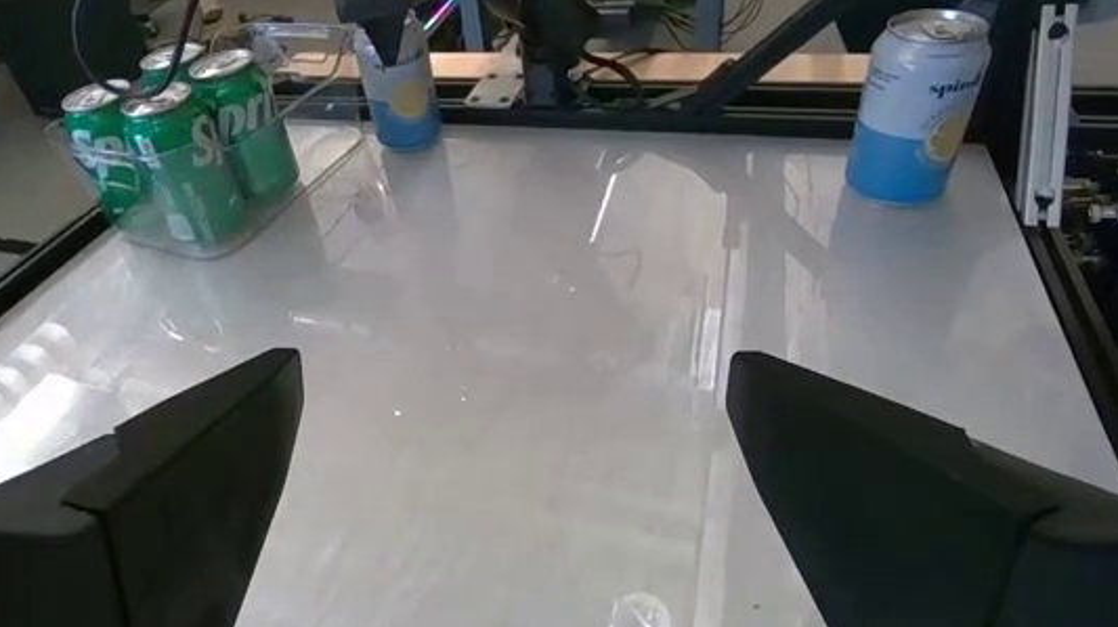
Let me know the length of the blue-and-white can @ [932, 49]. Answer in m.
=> ~0.129 metres
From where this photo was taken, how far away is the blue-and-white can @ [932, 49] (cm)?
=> ~42.1 centimetres
